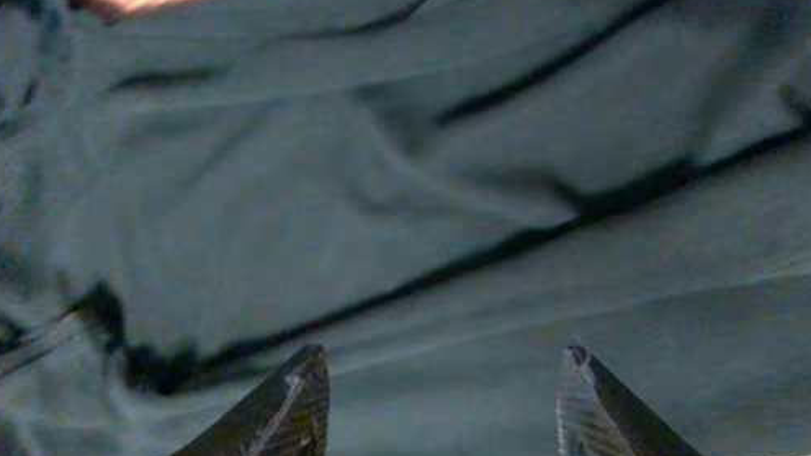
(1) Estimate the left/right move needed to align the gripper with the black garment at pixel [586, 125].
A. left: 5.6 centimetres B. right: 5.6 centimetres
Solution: B. right: 5.6 centimetres
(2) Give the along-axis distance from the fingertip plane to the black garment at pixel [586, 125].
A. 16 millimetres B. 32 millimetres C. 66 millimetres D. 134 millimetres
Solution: D. 134 millimetres
